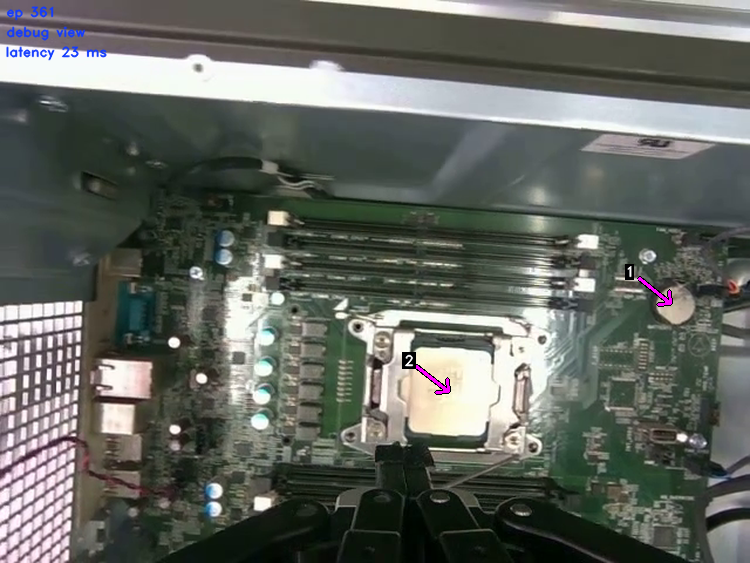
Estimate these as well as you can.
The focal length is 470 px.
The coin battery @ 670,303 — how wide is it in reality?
From the image, the width of the coin battery @ 670,303 is estimated at 2.3 centimetres.

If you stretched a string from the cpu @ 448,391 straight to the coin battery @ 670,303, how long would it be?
The estimated distance from the coin battery @ 670,303 to the cpu @ 448,391 is 12.3 centimetres.

